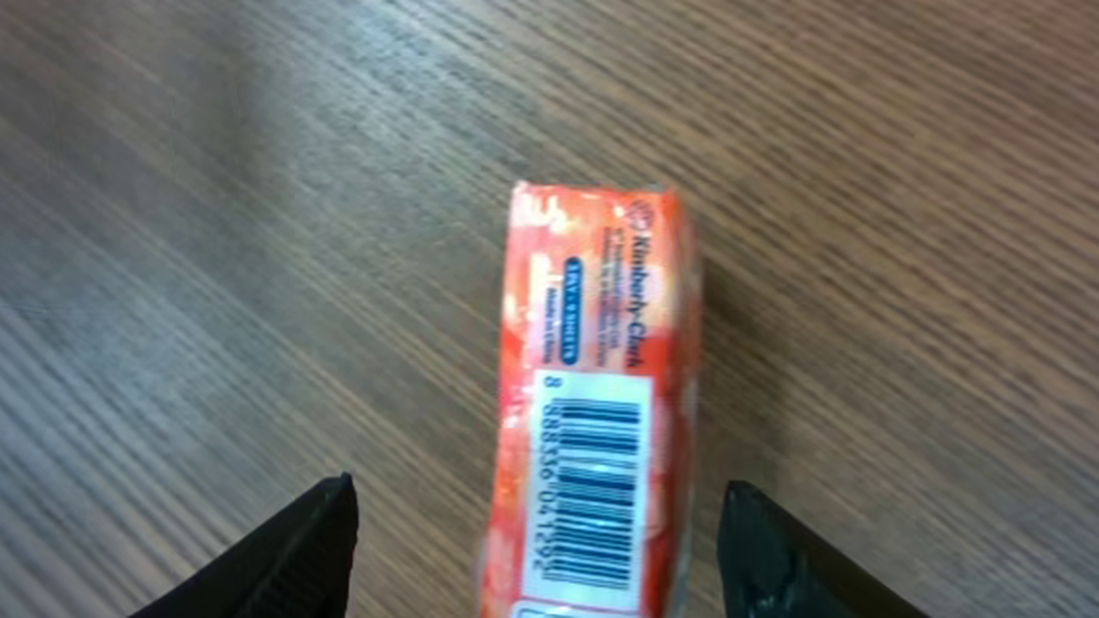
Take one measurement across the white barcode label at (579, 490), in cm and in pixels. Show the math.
Actual span: about 1.5 cm
Edge pixels: (530, 488), (646, 493)
Span in the image = sqrt((646 - 530)^2 + (493 - 488)^2) = 116 px
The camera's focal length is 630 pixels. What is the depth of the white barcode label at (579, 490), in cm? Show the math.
Distance from the camera = focal length * actual span / span in the image = 630 * 1.5 / 116 = 8.1 cm
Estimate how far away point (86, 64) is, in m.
0.172
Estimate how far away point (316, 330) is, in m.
0.153
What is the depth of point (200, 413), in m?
0.159
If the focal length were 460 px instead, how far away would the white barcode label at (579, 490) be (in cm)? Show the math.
Distance from the camera = focal length * actual span / span in the image = 460 * 1.5 / 116 = 5.9 cm
